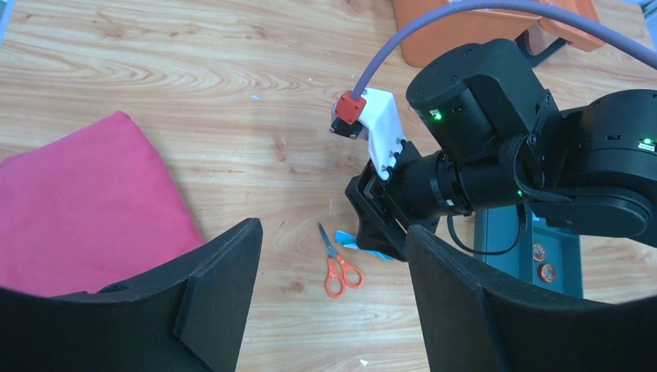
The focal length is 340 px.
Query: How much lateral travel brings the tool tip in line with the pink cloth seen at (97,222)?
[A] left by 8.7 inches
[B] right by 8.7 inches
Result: A
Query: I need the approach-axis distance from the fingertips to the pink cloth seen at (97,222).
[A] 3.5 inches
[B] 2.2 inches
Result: A
